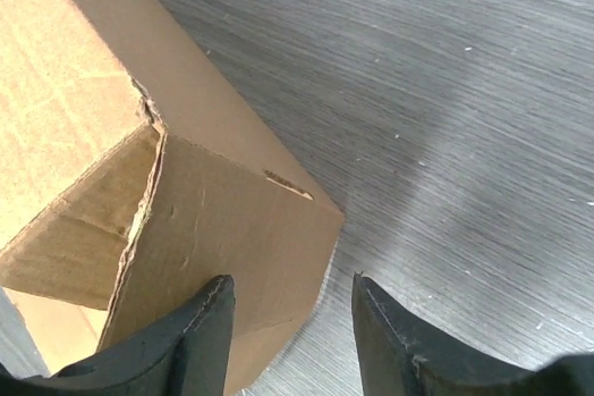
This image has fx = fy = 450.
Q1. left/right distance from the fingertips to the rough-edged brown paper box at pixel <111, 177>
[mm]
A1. 41 mm to the left, approximately.

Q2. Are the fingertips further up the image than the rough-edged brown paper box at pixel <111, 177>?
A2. No.

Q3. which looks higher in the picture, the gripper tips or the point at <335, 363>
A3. In the picture, the gripper tips appear higher than the point at <335, 363>.

